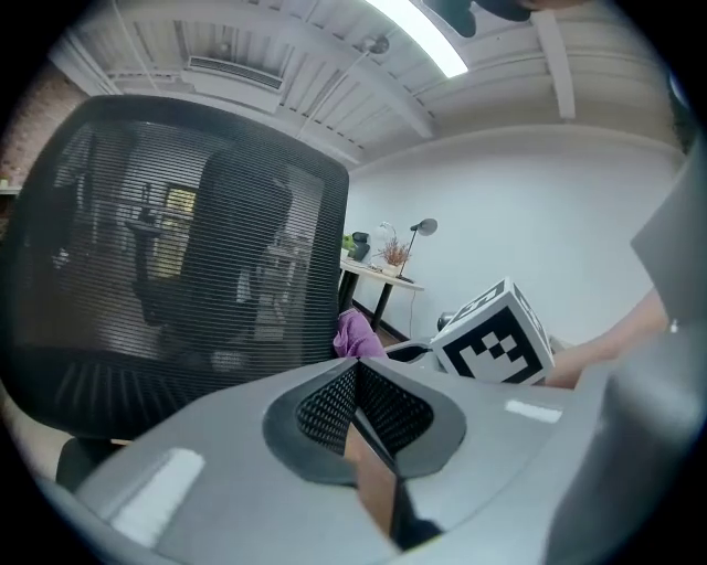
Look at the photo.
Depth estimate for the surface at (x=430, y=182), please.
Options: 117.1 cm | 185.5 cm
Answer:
185.5 cm
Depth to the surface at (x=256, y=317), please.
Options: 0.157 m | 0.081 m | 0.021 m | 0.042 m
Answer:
0.157 m
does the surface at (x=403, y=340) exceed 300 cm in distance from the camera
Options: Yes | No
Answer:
No
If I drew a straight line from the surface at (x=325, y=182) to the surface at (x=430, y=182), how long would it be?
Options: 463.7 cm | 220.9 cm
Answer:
220.9 cm
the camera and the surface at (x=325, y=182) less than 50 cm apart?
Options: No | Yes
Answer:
Yes
